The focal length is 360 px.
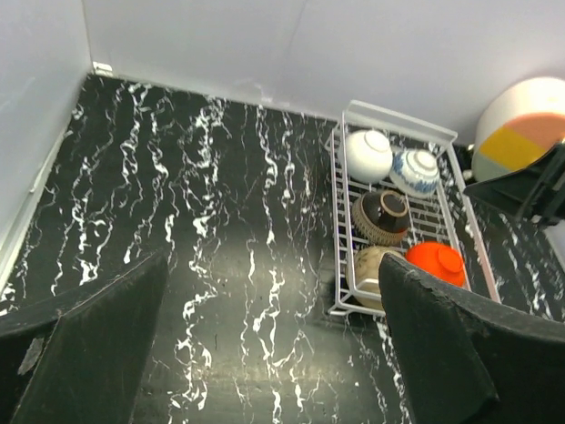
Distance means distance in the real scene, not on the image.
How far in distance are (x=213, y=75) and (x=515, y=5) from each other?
63.0 cm

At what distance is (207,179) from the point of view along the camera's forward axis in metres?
0.675

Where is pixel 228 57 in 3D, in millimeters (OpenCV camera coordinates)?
(-116, -332, 762)

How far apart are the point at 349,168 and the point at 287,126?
0.199 m

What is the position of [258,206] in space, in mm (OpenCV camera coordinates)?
(-45, -9, 675)

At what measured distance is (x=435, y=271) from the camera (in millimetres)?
595

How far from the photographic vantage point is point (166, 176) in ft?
2.136

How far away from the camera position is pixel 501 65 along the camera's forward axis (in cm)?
80.6

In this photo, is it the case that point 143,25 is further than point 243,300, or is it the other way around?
point 143,25

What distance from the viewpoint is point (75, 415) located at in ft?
0.267

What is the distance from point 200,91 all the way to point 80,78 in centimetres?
24.4

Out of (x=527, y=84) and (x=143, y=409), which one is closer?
(x=143, y=409)

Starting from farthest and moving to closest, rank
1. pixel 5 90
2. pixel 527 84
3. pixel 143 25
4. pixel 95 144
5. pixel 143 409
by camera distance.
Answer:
pixel 527 84 > pixel 143 25 > pixel 95 144 > pixel 5 90 > pixel 143 409

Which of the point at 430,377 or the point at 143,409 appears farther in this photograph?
the point at 143,409

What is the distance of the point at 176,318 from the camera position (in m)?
0.519

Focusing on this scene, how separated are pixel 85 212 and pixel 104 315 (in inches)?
21.48

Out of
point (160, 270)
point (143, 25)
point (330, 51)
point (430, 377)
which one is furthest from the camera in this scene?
point (330, 51)

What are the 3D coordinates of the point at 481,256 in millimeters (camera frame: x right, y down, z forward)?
(414, 92, 742)

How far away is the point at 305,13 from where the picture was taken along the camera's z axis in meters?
0.697

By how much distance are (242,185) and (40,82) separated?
0.376 metres

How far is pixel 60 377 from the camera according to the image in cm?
7.5

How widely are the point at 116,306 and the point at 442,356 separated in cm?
9.0

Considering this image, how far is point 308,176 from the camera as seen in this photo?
0.760m
